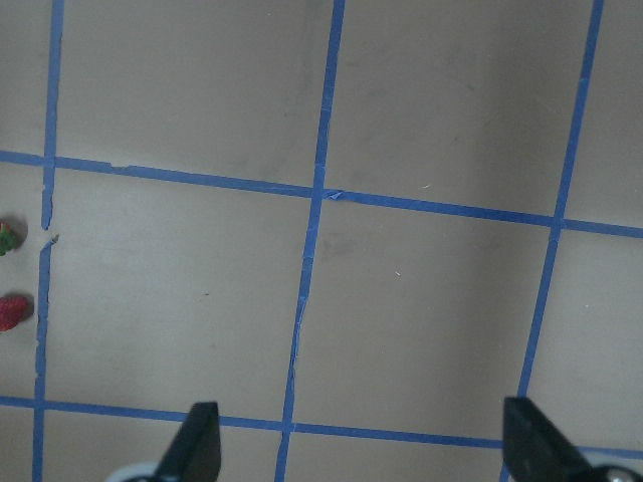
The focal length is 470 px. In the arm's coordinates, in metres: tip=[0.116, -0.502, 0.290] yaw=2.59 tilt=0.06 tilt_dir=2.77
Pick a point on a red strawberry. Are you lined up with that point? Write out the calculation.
Red strawberry: at (14, 306)
Where the gripper would land: (320, 274)
Offset right in the image ≈ -0.280 m
Offset up in the image ≈ -0.020 m
Image right, in the arm's axes = (cos(yaw), sin(yaw)) = (cos(2.59), sin(2.59)) = (-0.852, 0.524)
Image up, in the arm's axes = (-sin(yaw), cos(yaw)) = (-0.524, -0.852)
Move = offset right × image right + offset up × image up = -0.280 × (-0.852, 0.524) + (-0.020) × (-0.524, -0.852) = (0.249, -0.130) m
Goal = tip + move = (0.116, -0.502) + (0.249, -0.130) = (0.365, -0.632) m
Length of the move = √(0.249² + (-0.130)²) = 0.281 m
Lined up (within 0.02 m)? 0.281 ≥ 0.02, so no
